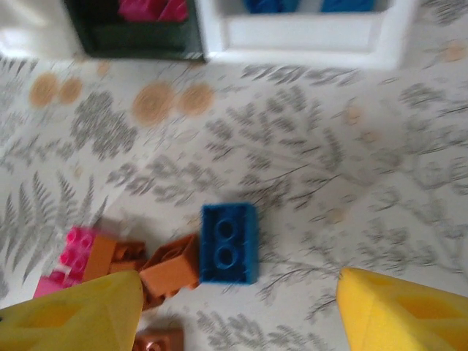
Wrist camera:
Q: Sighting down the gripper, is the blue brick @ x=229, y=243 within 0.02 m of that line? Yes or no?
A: no
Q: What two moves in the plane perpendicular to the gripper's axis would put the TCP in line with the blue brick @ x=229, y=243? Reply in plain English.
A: The in-plane displacement from the gripper axis to the blue brick @ x=229, y=243 amounts to 0.5 cm to the left and 4.0 cm down.
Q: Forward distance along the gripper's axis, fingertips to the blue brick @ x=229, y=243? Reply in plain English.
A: The forward offset of the blue brick @ x=229, y=243 from the gripper's fingertips along the tool axis is 7.1 cm.
